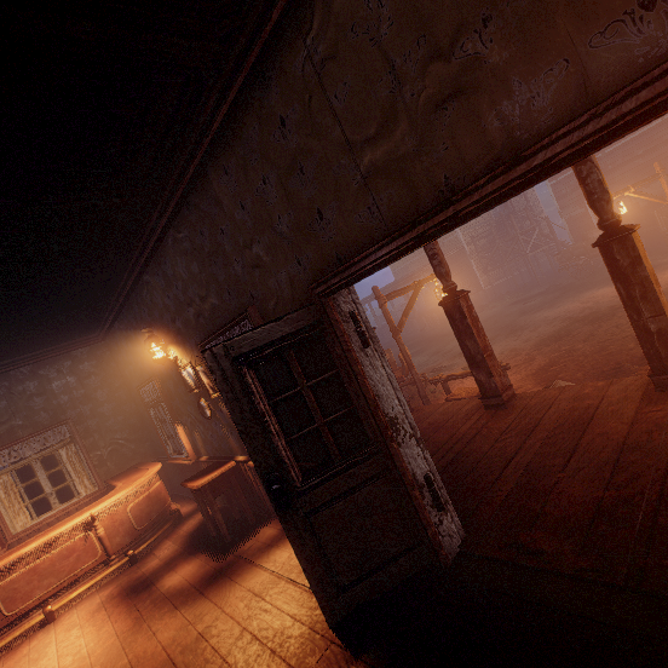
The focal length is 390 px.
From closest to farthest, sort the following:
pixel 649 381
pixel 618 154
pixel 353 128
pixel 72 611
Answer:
pixel 353 128, pixel 649 381, pixel 72 611, pixel 618 154

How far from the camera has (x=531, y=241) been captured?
71.4 ft

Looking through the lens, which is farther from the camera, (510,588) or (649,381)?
(649,381)

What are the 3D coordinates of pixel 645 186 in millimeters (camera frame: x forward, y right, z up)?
(16278, 13844, 6541)

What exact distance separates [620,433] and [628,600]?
1.79 m

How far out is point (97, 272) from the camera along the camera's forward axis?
17.9 feet

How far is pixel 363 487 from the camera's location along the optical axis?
2.91 meters

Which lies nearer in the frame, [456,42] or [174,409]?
[456,42]

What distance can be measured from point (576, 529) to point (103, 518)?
6.12 meters

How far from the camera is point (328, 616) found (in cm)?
284

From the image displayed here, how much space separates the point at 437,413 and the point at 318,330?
3.87 metres

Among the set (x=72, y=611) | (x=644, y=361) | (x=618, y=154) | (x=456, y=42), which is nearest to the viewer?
(x=456, y=42)

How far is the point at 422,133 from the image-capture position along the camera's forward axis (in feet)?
6.39

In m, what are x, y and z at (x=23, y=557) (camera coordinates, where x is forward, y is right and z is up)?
(5.34, -4.02, -2.89)

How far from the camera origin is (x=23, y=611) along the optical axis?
520 cm

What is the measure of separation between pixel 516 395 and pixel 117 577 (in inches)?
241

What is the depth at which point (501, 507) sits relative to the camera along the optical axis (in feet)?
10.5

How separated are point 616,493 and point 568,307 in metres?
12.6

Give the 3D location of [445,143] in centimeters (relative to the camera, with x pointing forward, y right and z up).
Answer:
(188, 56, 95)

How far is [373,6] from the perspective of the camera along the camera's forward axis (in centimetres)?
190

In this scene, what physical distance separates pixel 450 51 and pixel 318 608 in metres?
3.78

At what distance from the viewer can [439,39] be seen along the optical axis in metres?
1.73

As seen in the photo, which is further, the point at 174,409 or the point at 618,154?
the point at 618,154
